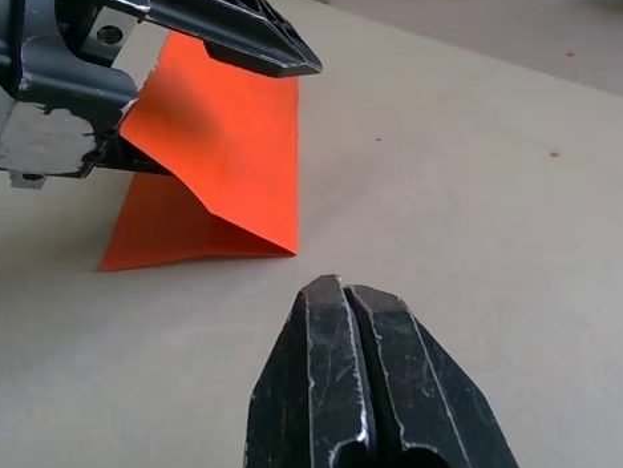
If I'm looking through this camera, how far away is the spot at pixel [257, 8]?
17.3 cm
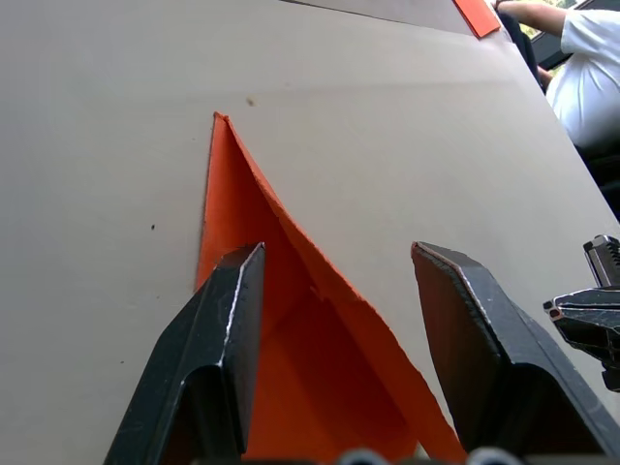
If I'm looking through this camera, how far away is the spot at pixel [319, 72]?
19.8 cm
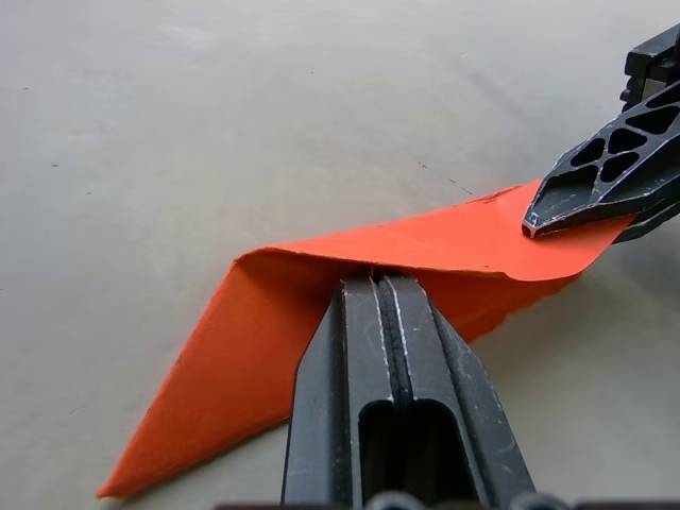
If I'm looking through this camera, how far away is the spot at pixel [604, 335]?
12.2 cm
